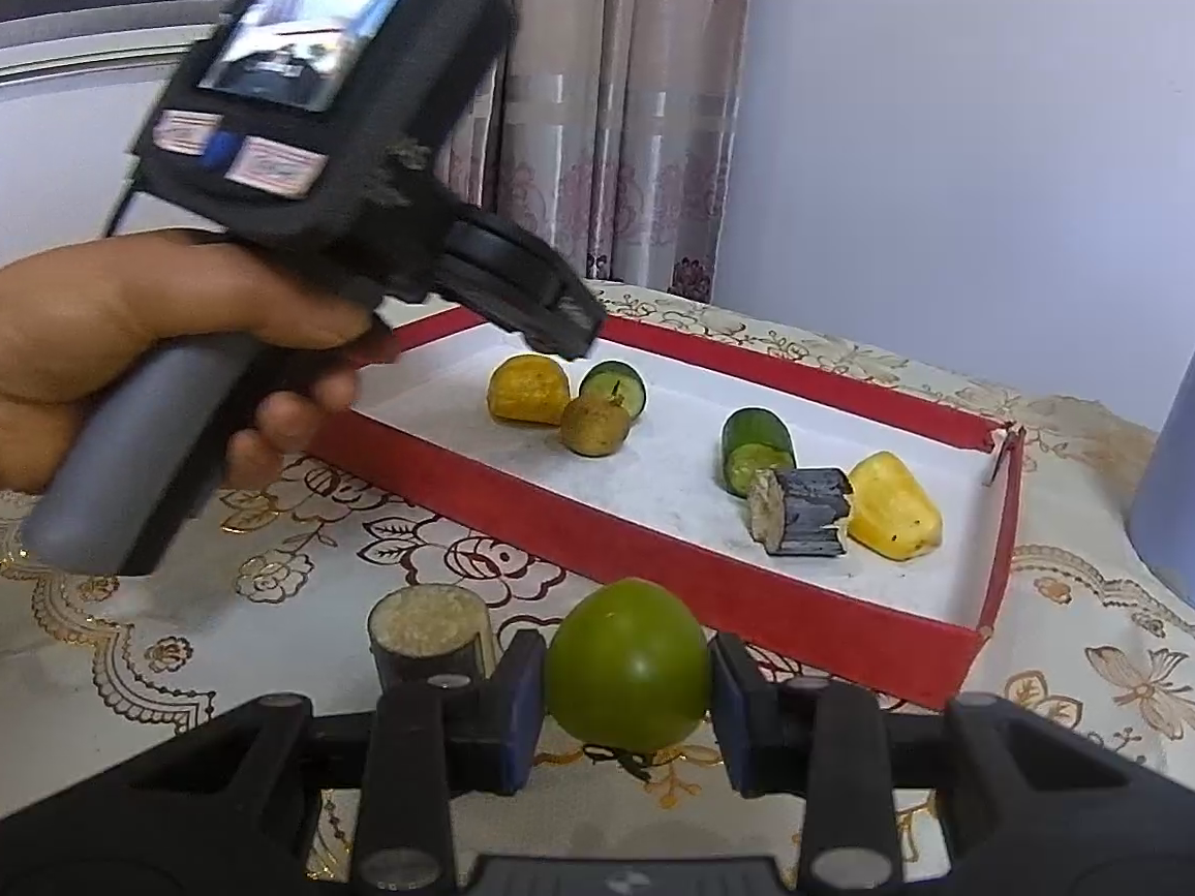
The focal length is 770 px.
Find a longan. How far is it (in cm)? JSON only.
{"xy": [595, 427], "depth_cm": 34.7}
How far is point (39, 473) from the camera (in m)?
0.16
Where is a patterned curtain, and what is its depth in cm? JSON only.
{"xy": [630, 34], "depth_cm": 99.5}
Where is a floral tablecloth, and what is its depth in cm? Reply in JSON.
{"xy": [1115, 696], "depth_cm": 23.6}
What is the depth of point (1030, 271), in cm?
93.5
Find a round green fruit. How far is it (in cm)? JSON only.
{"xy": [630, 675], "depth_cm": 12.3}
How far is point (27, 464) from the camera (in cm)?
15.4
